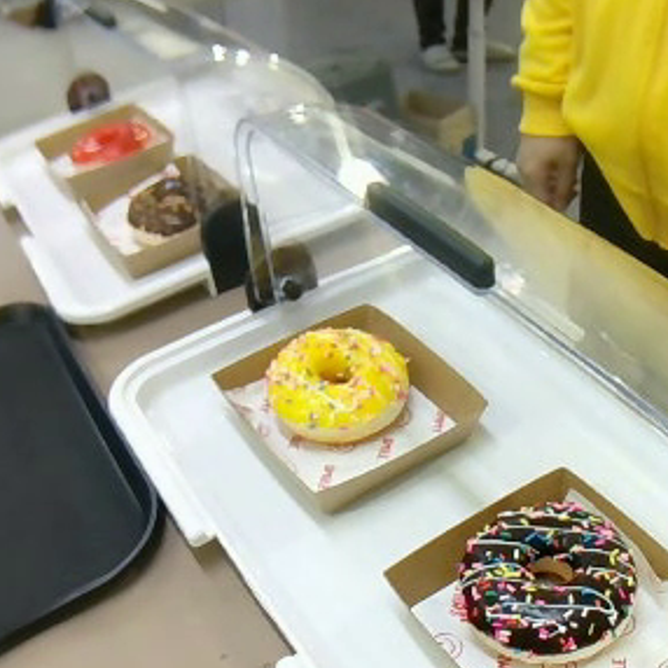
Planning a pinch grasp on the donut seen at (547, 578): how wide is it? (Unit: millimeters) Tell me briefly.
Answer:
Something like 91 mm.
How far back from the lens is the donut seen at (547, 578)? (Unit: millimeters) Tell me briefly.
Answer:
Approximately 451 mm.
